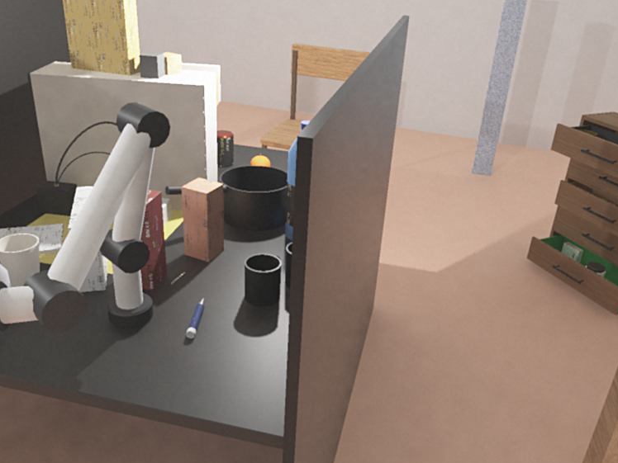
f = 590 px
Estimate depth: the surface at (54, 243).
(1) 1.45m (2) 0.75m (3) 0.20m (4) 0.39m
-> 1
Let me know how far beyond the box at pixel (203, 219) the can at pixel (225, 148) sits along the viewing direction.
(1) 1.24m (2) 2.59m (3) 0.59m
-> 3
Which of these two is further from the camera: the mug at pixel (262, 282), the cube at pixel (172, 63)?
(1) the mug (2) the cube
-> 2
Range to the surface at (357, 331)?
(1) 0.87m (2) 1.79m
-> 2
